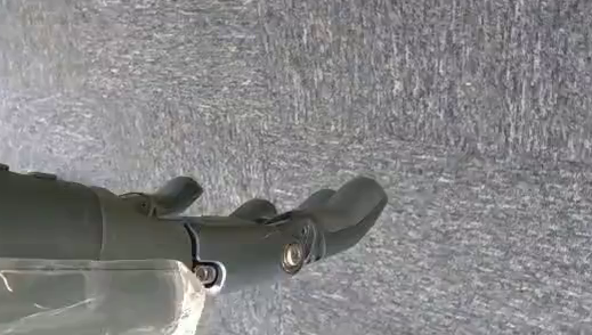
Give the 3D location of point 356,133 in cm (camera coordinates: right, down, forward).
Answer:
(8.3, -4.9, 71.0)

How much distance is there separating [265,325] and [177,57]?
1.773 ft

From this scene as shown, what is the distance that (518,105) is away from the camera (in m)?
0.580

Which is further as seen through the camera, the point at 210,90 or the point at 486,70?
the point at 210,90

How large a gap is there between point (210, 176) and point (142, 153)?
195 millimetres

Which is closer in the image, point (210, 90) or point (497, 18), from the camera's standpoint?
point (497, 18)

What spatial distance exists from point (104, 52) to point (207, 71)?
0.288 m

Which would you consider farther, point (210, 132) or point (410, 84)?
point (210, 132)

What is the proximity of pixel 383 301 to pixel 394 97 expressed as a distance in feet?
1.084

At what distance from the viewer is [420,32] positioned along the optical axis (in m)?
0.607

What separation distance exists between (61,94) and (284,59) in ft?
2.165

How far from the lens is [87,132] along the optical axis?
1.106m

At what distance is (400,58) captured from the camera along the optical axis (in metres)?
0.632

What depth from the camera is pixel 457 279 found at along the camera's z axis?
27.92 inches

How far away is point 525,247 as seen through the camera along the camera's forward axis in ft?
2.103

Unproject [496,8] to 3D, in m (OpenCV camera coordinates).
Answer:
(0.218, -0.175, 0.552)

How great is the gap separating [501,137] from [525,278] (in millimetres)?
189

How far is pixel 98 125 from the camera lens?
107.2 centimetres

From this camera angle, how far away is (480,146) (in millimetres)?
621

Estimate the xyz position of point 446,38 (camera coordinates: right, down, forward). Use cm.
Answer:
(17.6, -15.4, 59.3)

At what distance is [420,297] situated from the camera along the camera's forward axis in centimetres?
75.6
